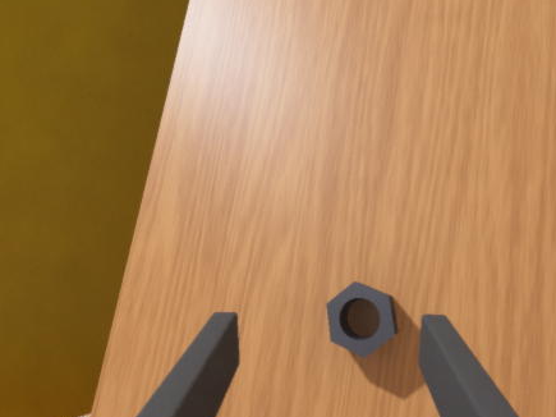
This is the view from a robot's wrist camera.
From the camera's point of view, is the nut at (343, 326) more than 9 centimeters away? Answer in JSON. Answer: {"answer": true}
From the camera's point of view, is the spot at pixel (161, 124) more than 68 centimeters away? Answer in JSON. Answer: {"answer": false}
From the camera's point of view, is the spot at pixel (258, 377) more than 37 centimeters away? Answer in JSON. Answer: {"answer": false}
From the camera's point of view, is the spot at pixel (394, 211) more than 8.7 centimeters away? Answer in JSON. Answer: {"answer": true}
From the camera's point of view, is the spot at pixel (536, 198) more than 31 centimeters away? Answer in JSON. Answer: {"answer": false}
